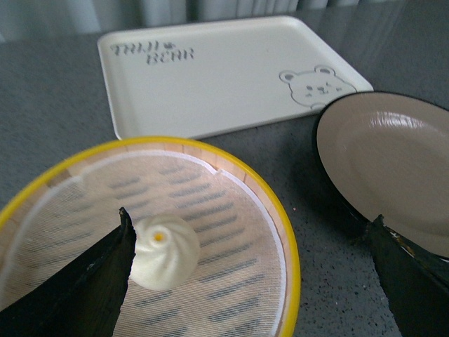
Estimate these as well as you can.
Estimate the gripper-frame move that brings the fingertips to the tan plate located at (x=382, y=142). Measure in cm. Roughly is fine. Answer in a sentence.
The gripper should go 18 centimetres to the right, 6 centimetres down and 23 centimetres forward.
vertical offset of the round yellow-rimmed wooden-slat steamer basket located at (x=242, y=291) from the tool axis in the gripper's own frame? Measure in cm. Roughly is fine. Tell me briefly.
Go 11 centimetres down.
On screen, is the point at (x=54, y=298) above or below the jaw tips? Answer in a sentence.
In the image, the point at (x=54, y=298) is below the jaw tips.
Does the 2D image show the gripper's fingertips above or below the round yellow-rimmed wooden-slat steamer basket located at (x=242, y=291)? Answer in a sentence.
The gripper's fingertips appear above the round yellow-rimmed wooden-slat steamer basket located at (x=242, y=291) in the 2D image.
